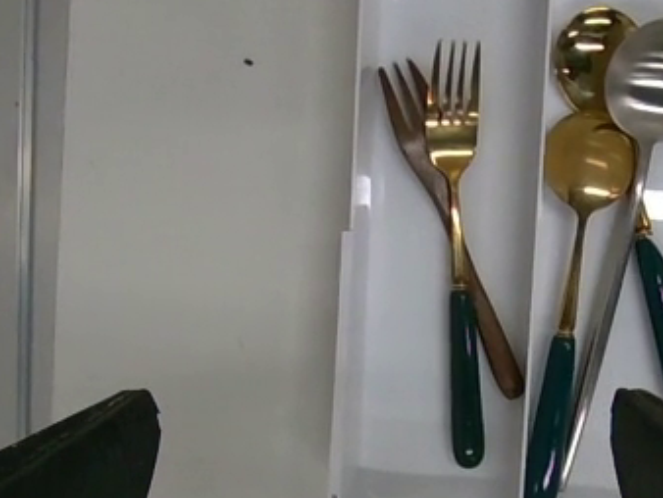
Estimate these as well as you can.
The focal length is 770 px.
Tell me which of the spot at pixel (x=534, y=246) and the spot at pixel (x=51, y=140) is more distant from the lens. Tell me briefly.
I think the spot at pixel (x=51, y=140).
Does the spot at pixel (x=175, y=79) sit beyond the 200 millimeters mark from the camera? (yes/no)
yes
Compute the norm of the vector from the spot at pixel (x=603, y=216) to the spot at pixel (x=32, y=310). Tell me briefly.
approx 301 millimeters
